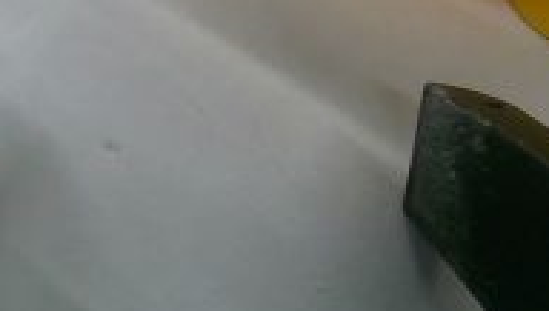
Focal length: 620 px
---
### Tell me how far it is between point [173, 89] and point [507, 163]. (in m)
Measured point to point, point [173, 89] and point [507, 163] are 0.058m apart.

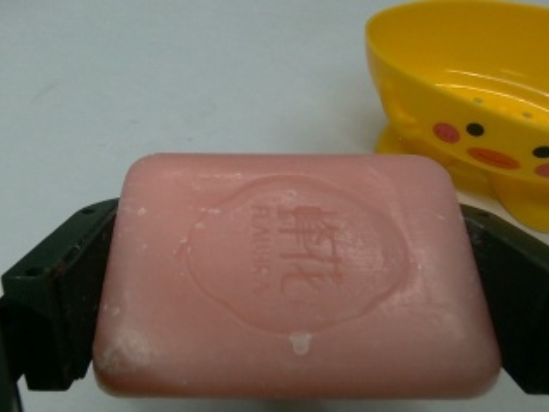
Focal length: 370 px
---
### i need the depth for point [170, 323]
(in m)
Relative to the camera, point [170, 323] sits at a depth of 0.066m.

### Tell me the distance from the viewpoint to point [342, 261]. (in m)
Point [342, 261] sits 0.073m from the camera.

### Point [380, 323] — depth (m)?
The distance from the camera to point [380, 323] comes out to 0.069m.

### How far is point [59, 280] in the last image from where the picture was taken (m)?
The z-distance from the camera to point [59, 280] in the last image is 0.061m.

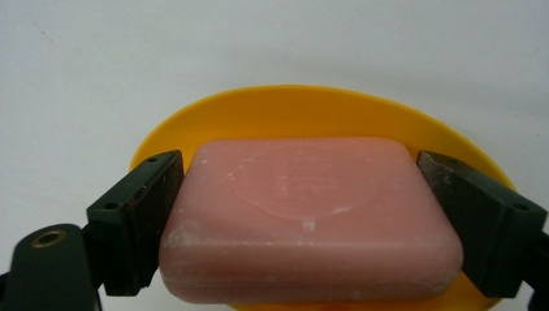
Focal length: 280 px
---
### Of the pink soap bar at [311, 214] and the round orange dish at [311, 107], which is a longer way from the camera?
Between the pink soap bar at [311, 214] and the round orange dish at [311, 107], the object deeper in the scene is the round orange dish.

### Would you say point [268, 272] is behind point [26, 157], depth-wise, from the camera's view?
no

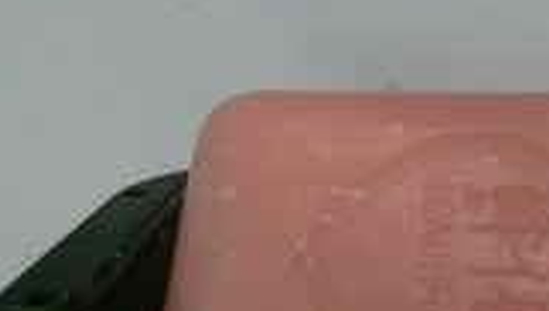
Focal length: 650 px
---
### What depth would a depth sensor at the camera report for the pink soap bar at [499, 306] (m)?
From the lens, the pink soap bar at [499, 306] is about 0.066m away.

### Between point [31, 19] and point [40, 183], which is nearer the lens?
Between point [40, 183] and point [31, 19], the one more in the foreground is point [40, 183].

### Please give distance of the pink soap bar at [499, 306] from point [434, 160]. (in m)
The vector from the pink soap bar at [499, 306] to point [434, 160] has a length of 0.019m.

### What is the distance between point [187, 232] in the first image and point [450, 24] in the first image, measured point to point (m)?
Measured point to point, point [187, 232] in the first image and point [450, 24] in the first image are 0.068m apart.

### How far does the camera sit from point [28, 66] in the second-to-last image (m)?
Seen from the camera, point [28, 66] in the second-to-last image lies at a depth of 0.217m.

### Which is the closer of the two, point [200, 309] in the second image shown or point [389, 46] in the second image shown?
The nearer to the camera, of point [200, 309] in the second image shown and point [389, 46] in the second image shown, is point [200, 309] in the second image shown.

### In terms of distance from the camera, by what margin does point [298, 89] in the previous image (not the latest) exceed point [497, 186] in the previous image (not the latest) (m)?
Relative to point [497, 186] in the previous image (not the latest), point [298, 89] in the previous image (not the latest) is further back by 0.033m.

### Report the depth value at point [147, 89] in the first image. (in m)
Looking through the camera, point [147, 89] in the first image is about 0.112m away.

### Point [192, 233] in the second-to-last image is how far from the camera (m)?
The photo places point [192, 233] in the second-to-last image at a depth of 0.067m.

